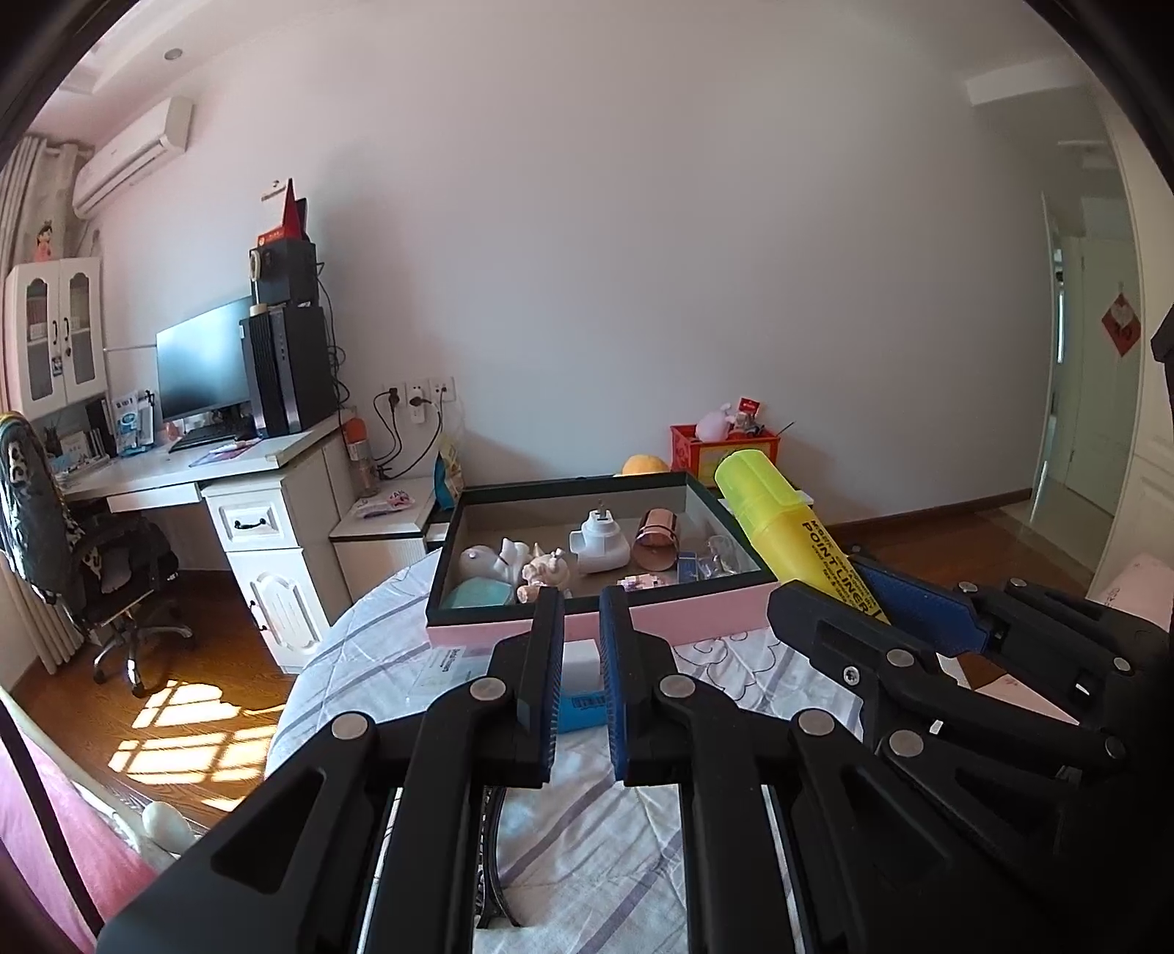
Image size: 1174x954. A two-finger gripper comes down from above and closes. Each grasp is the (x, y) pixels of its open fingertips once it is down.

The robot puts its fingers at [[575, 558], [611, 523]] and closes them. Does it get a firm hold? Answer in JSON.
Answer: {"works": true}

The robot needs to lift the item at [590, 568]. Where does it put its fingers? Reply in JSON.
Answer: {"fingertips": [[567, 543], [636, 534]]}

